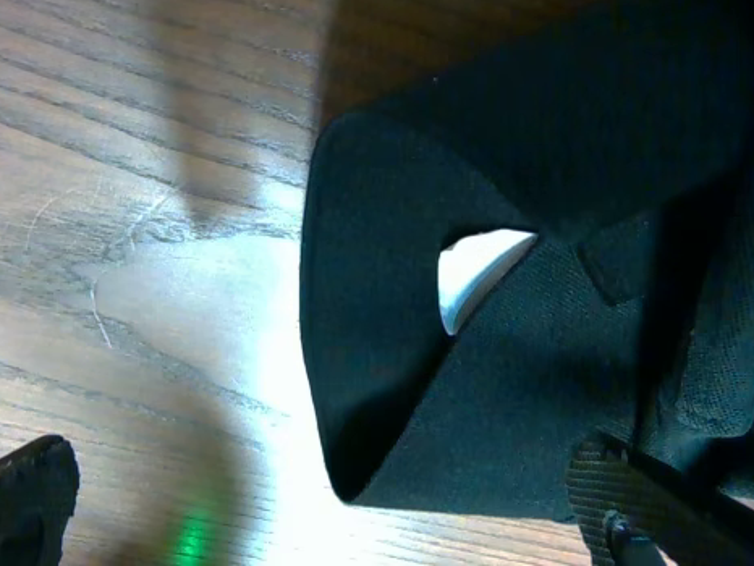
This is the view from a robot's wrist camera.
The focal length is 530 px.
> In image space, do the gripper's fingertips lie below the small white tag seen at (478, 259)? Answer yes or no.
Yes
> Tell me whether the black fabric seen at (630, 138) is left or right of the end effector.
Right
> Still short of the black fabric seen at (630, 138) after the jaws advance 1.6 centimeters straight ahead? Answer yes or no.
Yes
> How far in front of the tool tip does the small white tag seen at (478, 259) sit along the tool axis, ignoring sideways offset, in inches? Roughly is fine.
2 inches
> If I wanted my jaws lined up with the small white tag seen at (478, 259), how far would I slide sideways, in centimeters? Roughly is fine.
Right 4 centimeters
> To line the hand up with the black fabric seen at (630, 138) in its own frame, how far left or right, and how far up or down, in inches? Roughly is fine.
Right 3 inches; up 2 inches
